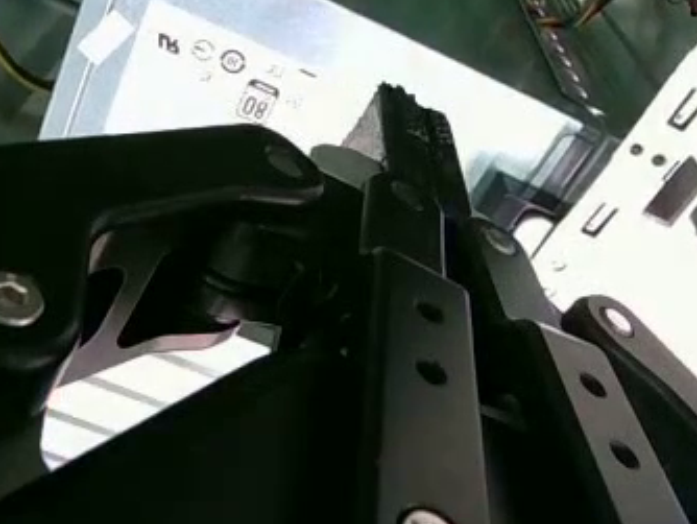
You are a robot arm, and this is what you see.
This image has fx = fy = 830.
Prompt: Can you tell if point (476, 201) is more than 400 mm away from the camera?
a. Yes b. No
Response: b

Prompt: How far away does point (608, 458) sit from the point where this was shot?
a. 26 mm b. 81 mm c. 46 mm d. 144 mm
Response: b

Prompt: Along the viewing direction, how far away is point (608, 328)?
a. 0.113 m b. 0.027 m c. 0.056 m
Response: a

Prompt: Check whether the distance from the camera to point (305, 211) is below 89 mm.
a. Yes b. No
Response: b

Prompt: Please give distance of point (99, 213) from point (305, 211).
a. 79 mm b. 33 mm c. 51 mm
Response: b

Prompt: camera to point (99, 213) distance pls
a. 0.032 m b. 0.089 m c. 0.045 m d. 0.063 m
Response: b

